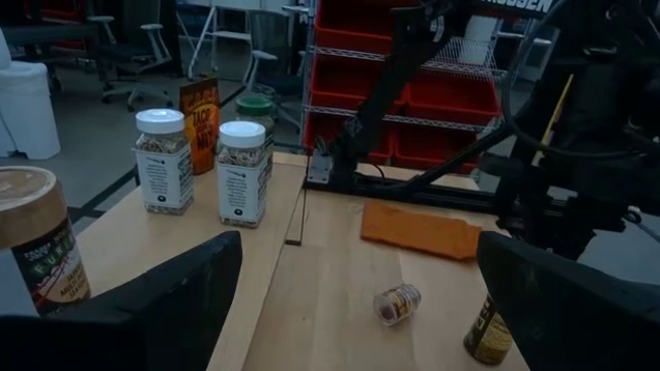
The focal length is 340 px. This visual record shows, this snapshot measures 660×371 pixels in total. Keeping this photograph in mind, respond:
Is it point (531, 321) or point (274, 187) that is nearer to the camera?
point (531, 321)

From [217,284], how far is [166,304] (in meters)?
0.022

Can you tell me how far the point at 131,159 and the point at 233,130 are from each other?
247.1 centimetres

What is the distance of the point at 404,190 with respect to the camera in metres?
0.745

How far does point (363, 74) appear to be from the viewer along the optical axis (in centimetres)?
201.4

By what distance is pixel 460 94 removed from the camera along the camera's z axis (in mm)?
2115

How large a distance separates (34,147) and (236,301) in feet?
9.018

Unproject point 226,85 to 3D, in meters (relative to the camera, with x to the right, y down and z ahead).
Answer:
(-1.233, -1.190, 4.002)

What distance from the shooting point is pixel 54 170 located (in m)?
2.154

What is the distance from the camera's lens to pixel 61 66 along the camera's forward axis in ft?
13.542

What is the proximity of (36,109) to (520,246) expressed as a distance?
2.854m

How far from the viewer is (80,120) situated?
9.479 ft

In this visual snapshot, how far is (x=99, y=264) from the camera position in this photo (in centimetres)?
29.0

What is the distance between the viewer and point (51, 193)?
193 mm

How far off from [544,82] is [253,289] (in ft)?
2.088

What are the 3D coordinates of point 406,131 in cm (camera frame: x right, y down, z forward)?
(48.7, -34.5, 213.0)

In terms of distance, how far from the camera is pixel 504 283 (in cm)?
9.4

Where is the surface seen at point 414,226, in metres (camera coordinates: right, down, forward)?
(0.165, 0.080, 0.651)

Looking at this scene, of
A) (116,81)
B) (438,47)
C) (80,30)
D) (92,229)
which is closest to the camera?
(92,229)

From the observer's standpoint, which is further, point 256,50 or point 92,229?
point 256,50

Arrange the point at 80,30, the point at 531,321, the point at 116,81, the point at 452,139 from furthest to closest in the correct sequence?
1. the point at 116,81
2. the point at 80,30
3. the point at 452,139
4. the point at 531,321

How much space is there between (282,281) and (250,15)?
10.499 ft

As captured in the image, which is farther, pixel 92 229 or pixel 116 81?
pixel 116 81
